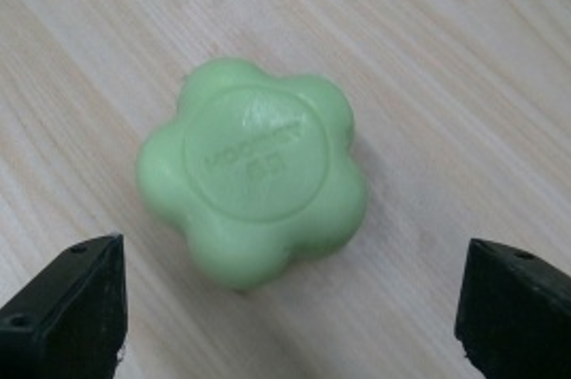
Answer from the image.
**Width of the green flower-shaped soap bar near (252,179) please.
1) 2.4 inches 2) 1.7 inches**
1

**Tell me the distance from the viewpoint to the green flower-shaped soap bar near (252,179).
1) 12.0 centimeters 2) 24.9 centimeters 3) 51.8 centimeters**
1

